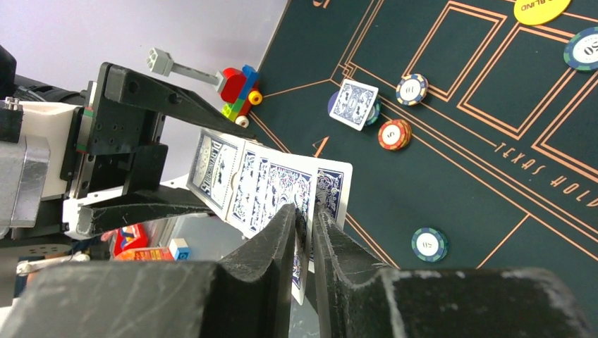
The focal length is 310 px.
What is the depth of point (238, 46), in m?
0.682
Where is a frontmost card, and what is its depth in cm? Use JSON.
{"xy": [216, 161], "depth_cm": 26.0}
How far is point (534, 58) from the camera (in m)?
0.315
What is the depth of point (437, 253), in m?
0.357
